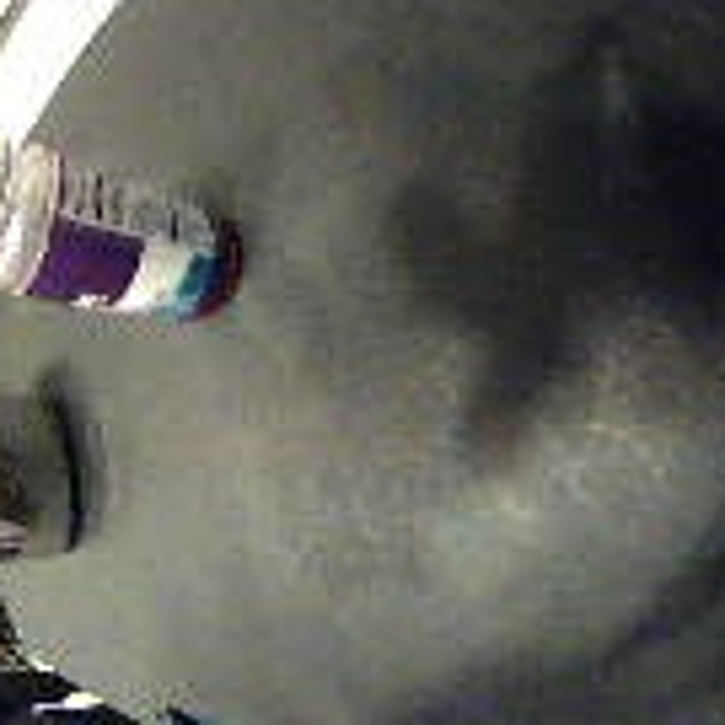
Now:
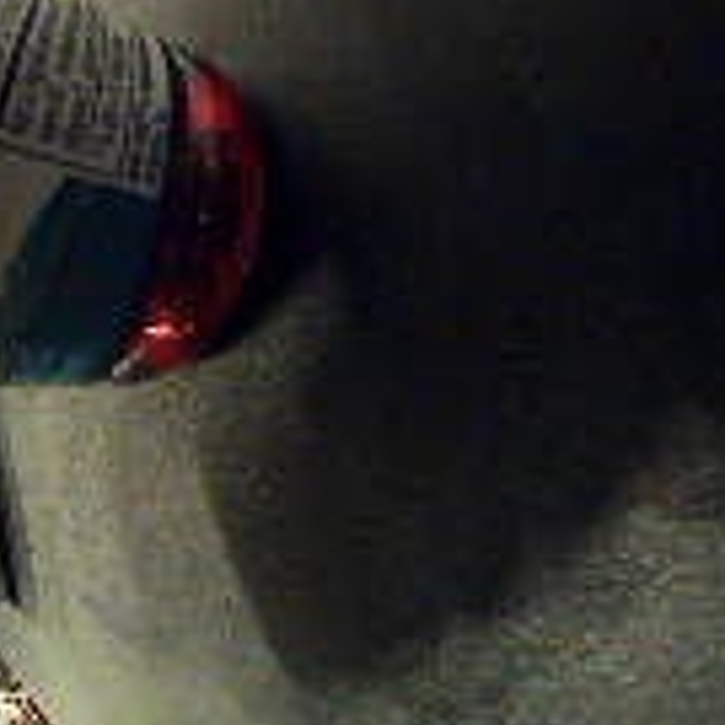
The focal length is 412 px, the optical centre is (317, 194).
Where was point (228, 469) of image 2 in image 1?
[218, 345]
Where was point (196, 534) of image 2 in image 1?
[207, 377]
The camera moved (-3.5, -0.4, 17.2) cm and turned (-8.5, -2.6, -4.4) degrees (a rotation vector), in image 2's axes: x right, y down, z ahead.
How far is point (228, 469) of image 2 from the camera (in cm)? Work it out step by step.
Same point in image 1: (218, 345)
Lens distortion: too large to triangulate
Depth: about 6.9 cm
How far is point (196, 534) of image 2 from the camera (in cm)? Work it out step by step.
Same point in image 1: (207, 377)
Lens distortion: too large to triangulate
Depth: about 6.9 cm
